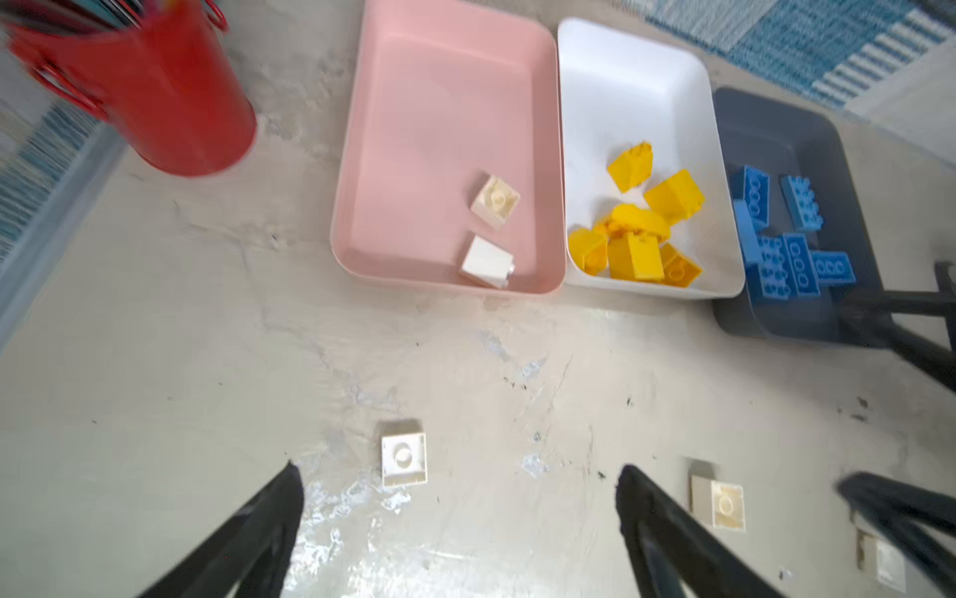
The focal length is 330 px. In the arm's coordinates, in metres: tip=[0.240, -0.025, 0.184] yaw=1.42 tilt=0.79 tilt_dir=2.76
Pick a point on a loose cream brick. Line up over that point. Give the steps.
Loose cream brick: pixel (405, 459)
Spot straight below the gripper: (403, 428)
Error right in the image ≈ 0.001 m
Error up in the image ≈ -0.019 m
Image right, in the arm's axes = (cos(yaw), sin(yaw)) = (cos(1.42), sin(1.42)) = (0.150, 0.989)
Image up, in the arm's axes = (-sin(yaw), cos(yaw)) = (-0.989, 0.150)
Move = error right × image right + error up × image up = 0.001 × (0.150, 0.989) + (-0.019) × (-0.989, 0.150) = (0.019, -0.002) m
New position = tip + move = (0.240, -0.025) + (0.019, -0.002) = (0.259, -0.027) m
Length of the move = √(0.019² + (-0.002)²) = 0.019 m
Lined up before the move (within 0.02 m)? 0.019 < 0.02, so yes
